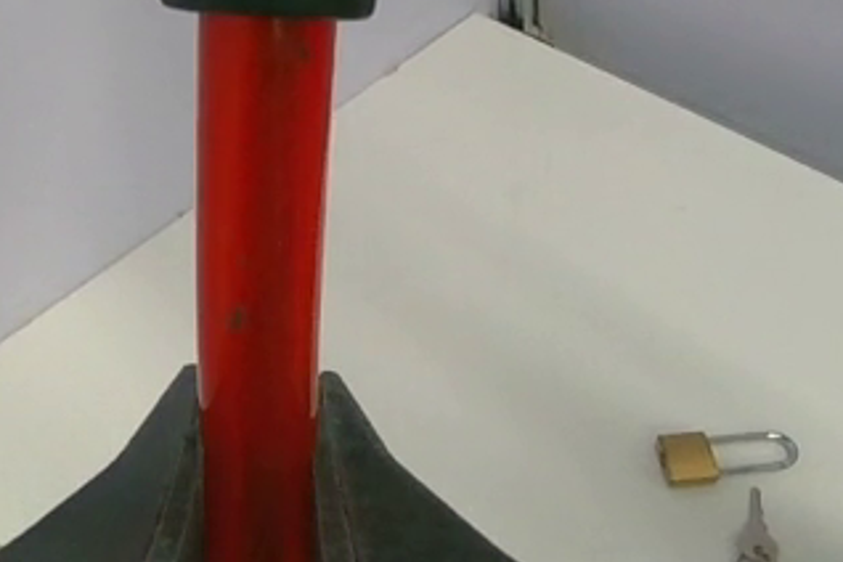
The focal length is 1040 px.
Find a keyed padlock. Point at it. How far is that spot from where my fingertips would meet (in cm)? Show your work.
Where the fingertips would meet: at (258, 393), depth: about 14.9 cm
Keyed padlock: at (687, 454), depth: about 57.3 cm
Forward = object depth - fingertip depth = 57.3 - 14.9 = 42.4 cm
Right of the fingertips: about 22.8 cm
Down from the fingertips: about 8.8 cm
Total distance = sqrt(forward^2 + right^2 + down^2) = sqrt(42.4^2 + 22.8^2 + 8.8^2) = 48.9 cm
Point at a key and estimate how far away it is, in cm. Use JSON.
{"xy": [759, 552], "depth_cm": 53.7}
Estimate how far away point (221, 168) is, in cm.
9.6
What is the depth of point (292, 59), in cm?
9.0
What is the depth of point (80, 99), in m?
0.68
